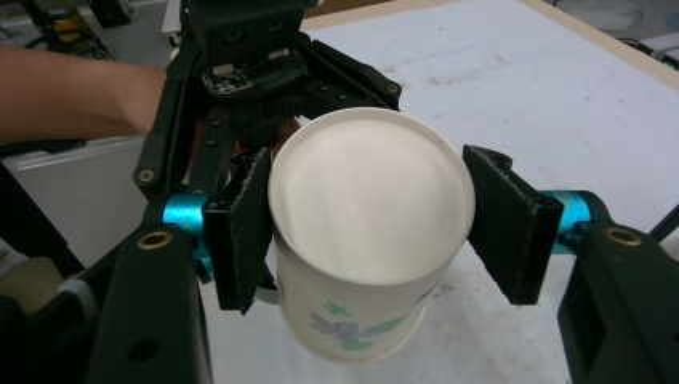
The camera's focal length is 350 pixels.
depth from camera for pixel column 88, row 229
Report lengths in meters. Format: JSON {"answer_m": 1.067}
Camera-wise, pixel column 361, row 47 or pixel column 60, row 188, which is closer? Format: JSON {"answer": "pixel column 361, row 47"}
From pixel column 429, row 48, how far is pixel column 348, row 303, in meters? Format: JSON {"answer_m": 0.436}
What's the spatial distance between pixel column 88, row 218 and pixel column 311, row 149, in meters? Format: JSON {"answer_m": 1.274}
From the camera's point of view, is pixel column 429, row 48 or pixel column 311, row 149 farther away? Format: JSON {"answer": "pixel column 429, row 48"}
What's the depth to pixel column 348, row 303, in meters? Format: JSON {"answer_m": 0.087}
